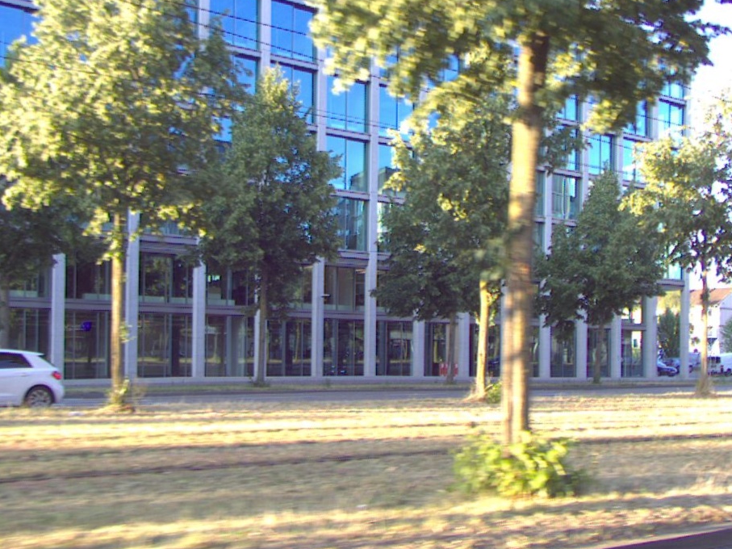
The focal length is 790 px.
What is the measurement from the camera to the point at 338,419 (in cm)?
1382

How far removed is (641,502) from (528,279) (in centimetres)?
201

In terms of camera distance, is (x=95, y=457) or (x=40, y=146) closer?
(x=95, y=457)

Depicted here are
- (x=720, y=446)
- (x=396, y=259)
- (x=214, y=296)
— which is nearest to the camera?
(x=720, y=446)

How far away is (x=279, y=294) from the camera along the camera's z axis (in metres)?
34.2

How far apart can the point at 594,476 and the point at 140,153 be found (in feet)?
39.4

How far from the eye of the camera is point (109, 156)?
16283 millimetres

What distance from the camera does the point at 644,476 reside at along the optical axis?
7.86 m

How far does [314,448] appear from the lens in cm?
992

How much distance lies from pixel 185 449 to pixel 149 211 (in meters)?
7.82

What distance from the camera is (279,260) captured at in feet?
105

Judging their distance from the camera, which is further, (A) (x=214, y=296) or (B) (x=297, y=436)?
(A) (x=214, y=296)

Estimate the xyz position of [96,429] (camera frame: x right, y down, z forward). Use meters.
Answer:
(-4.02, 2.21, 11.39)

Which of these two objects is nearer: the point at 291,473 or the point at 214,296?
the point at 291,473

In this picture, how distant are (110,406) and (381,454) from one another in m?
7.93

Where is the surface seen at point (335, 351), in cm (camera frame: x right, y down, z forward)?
(-206, 478, 5116)

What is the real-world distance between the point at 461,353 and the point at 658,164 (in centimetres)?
2630

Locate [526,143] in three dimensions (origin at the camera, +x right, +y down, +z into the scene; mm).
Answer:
(1406, -1114, 7386)

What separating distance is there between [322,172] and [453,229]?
464 inches

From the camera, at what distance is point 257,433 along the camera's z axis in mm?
11525

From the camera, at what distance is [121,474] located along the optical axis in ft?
25.1

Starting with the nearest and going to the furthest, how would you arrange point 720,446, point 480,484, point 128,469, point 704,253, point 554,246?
point 480,484, point 128,469, point 720,446, point 704,253, point 554,246

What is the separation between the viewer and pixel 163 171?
715 inches
